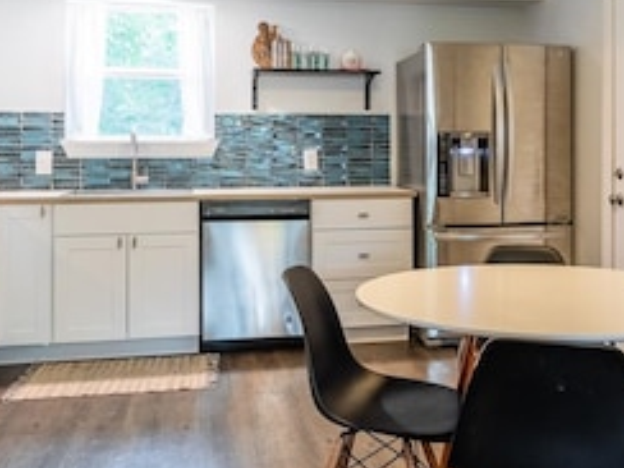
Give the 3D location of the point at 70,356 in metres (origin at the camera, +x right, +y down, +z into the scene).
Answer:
(-1.28, 0.63, 4.19)

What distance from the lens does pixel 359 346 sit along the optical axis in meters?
4.32

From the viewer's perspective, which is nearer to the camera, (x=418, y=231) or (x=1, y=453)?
(x=1, y=453)

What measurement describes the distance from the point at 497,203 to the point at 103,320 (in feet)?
7.37

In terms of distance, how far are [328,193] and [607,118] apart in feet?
5.37

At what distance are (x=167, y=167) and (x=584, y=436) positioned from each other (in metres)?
3.60

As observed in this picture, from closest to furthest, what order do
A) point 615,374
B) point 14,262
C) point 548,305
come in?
point 615,374 → point 548,305 → point 14,262

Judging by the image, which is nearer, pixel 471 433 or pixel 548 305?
pixel 471 433

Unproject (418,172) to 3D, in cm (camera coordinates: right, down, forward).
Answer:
(65, -39, 436)

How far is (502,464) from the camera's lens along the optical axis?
1490 millimetres

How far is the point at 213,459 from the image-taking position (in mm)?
2842

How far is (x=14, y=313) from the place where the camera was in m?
4.04

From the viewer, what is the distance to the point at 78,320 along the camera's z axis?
409 cm

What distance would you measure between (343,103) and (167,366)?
6.40 feet

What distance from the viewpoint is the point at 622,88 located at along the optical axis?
3571 millimetres

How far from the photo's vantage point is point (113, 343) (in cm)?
420

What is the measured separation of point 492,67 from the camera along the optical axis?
403 cm

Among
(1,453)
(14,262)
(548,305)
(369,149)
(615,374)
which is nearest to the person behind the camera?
(615,374)

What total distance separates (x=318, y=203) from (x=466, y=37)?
1.67 metres

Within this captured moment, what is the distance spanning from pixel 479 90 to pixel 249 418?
2153 mm

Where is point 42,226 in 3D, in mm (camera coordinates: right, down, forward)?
(-1403, -67, 4020)

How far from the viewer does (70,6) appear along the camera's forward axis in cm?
444

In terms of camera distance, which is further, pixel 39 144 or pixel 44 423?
pixel 39 144
